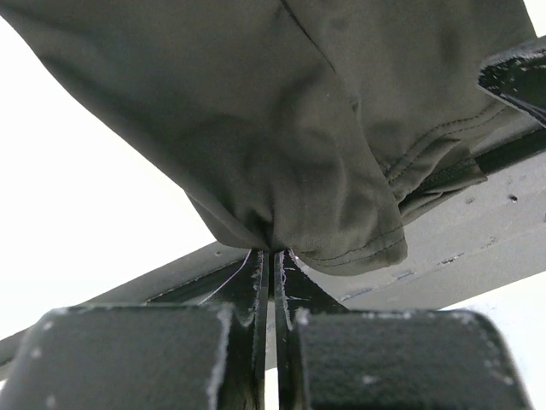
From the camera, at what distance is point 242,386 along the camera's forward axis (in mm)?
53

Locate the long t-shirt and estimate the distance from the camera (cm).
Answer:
(299, 128), 16.1 cm

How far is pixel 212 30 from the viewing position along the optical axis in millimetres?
154

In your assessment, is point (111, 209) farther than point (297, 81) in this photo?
Yes

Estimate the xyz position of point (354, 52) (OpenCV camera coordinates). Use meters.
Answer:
(0.040, -0.078, 0.167)

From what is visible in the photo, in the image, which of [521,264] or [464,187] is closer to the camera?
[464,187]

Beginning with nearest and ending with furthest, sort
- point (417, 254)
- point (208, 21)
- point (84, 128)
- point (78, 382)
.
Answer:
point (78, 382)
point (208, 21)
point (84, 128)
point (417, 254)

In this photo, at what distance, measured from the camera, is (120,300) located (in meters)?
0.274

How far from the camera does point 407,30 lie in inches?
6.58

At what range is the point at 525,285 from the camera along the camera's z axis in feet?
0.929

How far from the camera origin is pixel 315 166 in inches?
6.29

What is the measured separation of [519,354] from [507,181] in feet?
0.739

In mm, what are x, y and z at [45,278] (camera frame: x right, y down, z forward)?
(-171, 52, 245)

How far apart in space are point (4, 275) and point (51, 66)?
0.169 m

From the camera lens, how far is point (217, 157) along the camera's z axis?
0.160 meters

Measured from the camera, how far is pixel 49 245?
0.229 metres

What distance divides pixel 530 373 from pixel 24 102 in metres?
0.508

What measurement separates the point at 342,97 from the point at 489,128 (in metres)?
0.094
